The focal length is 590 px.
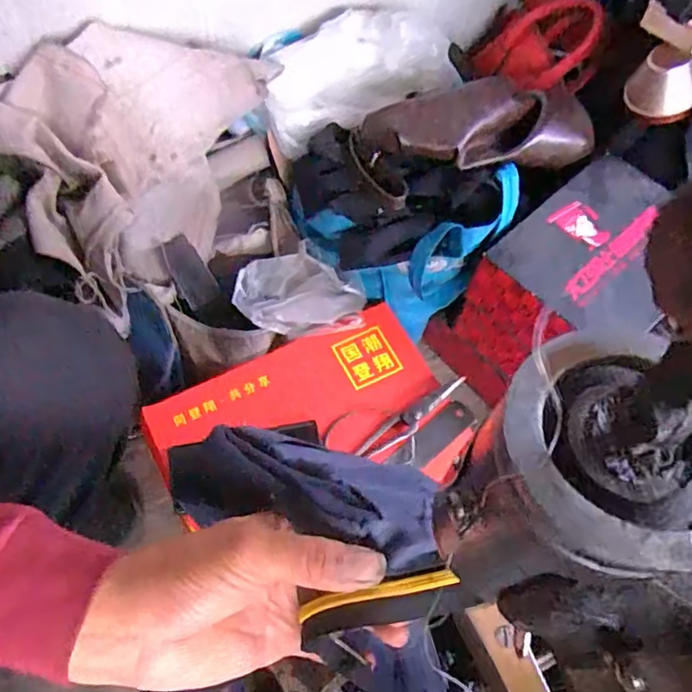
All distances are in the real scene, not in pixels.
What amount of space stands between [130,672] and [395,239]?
479 millimetres

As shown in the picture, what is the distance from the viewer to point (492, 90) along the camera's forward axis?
57.4cm

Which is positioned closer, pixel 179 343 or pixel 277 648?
pixel 277 648

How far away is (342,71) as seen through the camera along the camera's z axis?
2.198 feet

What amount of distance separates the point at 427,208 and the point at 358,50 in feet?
0.703

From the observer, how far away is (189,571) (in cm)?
24.8

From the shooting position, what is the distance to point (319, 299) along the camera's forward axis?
64.6 centimetres

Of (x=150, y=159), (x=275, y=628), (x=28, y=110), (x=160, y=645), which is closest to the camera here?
(x=160, y=645)

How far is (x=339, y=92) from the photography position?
0.663 m

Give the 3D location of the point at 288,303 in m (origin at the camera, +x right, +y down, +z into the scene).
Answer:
(-0.064, -0.045, 0.637)

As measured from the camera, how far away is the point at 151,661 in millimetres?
248

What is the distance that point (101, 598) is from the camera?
24.7cm

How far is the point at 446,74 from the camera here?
69.8cm

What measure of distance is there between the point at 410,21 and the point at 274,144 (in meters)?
0.199

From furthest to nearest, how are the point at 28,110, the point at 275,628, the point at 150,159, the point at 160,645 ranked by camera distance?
1. the point at 150,159
2. the point at 28,110
3. the point at 275,628
4. the point at 160,645

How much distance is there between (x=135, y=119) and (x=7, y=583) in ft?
1.579

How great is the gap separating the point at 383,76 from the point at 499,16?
264mm

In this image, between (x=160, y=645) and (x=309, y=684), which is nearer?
(x=160, y=645)

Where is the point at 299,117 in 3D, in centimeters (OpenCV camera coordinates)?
(-5.3, -24.9, 65.9)

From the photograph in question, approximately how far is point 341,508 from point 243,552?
54 mm

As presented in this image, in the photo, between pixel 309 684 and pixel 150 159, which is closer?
pixel 309 684

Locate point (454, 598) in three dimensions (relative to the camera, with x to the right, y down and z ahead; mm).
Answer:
(48, 114, 259)

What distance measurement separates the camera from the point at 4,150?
534mm
